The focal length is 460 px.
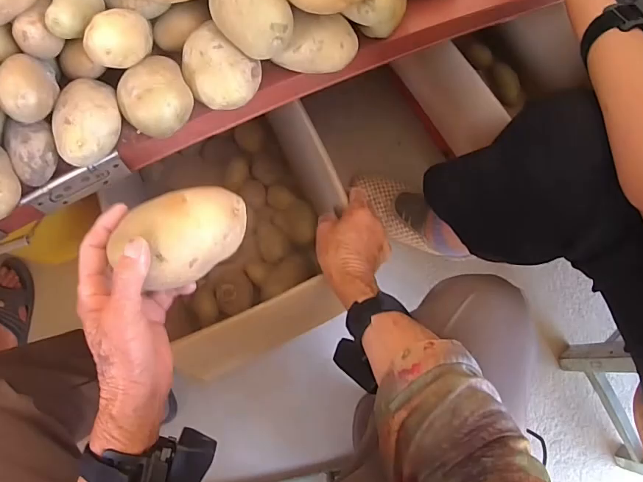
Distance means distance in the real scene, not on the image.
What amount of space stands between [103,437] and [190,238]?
155 millimetres

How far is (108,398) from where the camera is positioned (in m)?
0.27

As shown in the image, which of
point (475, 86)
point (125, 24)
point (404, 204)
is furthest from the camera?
point (404, 204)

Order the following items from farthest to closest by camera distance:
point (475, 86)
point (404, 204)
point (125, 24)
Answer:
1. point (404, 204)
2. point (475, 86)
3. point (125, 24)

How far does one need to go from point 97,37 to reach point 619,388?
100.9 cm

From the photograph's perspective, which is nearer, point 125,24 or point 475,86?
point 125,24

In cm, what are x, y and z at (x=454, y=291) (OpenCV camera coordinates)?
(12.5, 4.7, 40.9)

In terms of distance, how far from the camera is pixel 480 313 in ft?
1.26

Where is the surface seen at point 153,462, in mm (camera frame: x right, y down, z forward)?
(-116, 166, 289)

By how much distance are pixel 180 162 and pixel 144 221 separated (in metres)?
0.51

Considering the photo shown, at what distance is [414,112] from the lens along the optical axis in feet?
2.75

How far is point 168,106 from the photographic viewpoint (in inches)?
12.87

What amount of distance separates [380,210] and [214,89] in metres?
0.46

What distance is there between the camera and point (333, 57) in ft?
1.17

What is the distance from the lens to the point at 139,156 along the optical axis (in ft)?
1.24

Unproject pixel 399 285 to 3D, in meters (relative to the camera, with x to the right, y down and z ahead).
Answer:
(0.135, 0.077, 0.775)

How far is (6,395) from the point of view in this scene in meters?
0.32

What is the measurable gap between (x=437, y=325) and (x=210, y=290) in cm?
41.3

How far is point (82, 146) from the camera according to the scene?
310 millimetres

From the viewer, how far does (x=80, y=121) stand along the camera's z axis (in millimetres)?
307

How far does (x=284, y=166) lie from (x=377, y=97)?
25.1 cm
